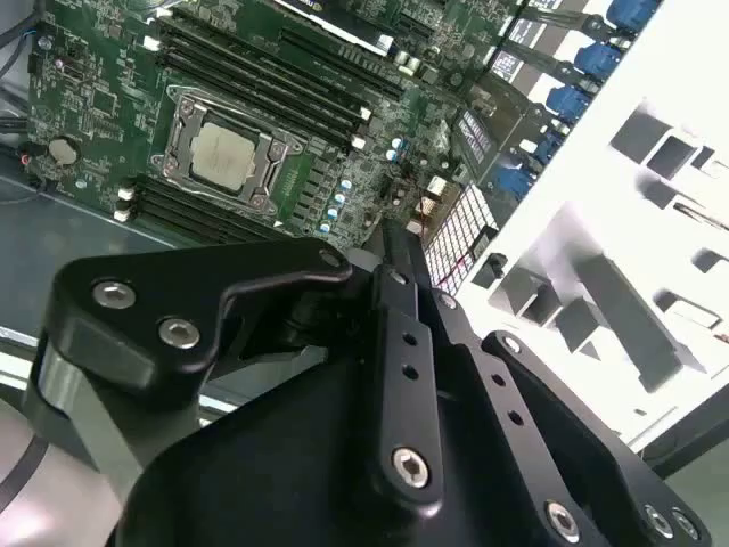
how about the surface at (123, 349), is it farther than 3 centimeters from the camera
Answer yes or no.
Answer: yes
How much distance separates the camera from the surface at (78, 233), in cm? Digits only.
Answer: 34.8
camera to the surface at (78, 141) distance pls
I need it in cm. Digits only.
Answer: 33.9
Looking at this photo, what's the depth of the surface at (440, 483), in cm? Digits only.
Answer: 6.5
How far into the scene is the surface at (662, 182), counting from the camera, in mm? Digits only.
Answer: 350
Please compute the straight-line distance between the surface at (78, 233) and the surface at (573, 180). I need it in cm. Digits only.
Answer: 34.9
